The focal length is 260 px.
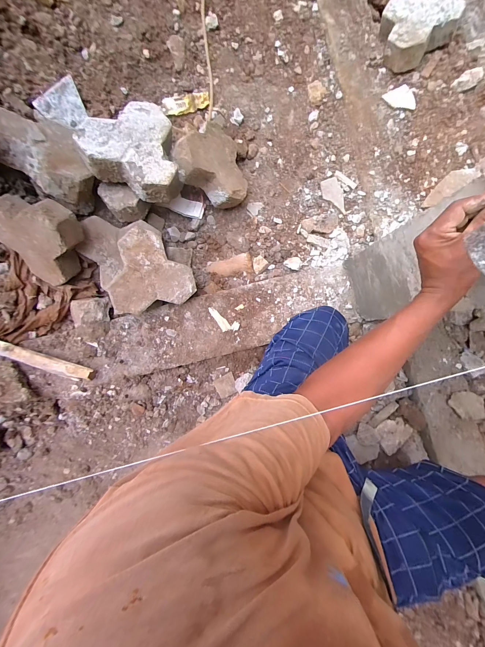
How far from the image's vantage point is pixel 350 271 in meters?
0.703

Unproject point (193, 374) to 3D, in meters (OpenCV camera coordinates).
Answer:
(-0.140, 0.145, 0.749)

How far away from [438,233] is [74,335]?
0.806 metres

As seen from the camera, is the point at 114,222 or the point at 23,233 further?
the point at 114,222

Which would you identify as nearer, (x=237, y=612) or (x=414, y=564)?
(x=237, y=612)

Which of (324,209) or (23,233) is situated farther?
(324,209)

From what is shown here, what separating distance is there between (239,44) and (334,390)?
3.258 ft

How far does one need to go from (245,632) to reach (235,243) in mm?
709

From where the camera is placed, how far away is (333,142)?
777 millimetres

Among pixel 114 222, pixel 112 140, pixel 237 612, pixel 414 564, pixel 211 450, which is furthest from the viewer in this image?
pixel 114 222

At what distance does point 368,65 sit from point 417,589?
1.245 metres

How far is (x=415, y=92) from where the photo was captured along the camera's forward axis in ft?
2.471

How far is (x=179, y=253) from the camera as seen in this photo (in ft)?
2.309

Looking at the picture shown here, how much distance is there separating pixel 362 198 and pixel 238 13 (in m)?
0.632

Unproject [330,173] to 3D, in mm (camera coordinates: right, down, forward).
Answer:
(263, -449, 775)

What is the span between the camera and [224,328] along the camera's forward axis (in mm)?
708

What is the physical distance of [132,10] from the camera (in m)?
0.707

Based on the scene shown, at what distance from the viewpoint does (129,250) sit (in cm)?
59.8

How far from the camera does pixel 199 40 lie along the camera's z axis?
75.3 centimetres

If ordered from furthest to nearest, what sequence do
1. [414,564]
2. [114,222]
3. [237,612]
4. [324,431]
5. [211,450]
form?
[114,222] → [414,564] → [324,431] → [211,450] → [237,612]

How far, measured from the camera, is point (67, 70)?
0.671 metres

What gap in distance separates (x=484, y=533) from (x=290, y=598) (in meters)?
0.508

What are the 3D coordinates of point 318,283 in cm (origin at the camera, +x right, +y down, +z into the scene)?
(21.2, -11.1, 72.5)
